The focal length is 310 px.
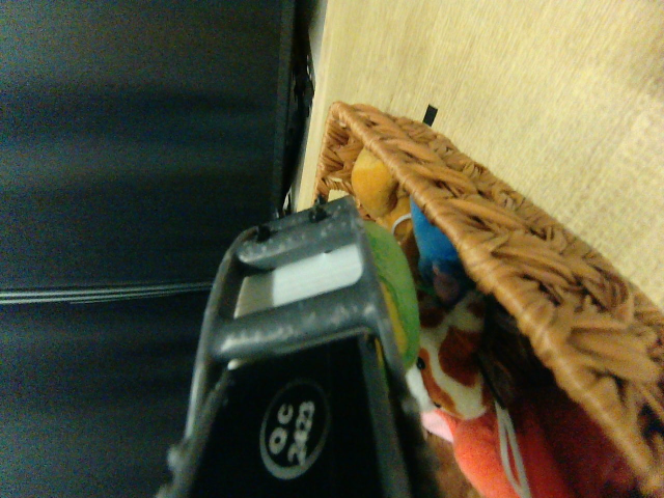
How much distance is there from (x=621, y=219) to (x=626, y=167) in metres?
0.020

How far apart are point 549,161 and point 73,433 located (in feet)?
2.864

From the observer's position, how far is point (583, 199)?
0.127 m

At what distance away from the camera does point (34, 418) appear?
567 millimetres

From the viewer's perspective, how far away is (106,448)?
59.3cm

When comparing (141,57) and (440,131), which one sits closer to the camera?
(440,131)

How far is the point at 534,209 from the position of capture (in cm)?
14.3

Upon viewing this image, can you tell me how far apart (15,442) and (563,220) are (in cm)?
93.8

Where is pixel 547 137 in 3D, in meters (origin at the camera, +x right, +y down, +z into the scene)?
(0.105, -0.040, 0.141)

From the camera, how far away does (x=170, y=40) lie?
41.5 cm

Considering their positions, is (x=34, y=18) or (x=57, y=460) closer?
(x=34, y=18)

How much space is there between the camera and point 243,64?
454mm

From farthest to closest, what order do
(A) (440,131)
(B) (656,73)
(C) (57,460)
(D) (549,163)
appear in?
(C) (57,460)
(A) (440,131)
(D) (549,163)
(B) (656,73)

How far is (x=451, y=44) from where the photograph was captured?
0.198 m

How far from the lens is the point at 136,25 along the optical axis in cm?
39.6

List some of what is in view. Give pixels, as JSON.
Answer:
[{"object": "green toy", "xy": [404, 296]}, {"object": "orange toy", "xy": [374, 182]}]

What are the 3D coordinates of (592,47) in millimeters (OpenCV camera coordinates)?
(109, -71, 119)

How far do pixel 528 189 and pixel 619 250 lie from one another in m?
0.047
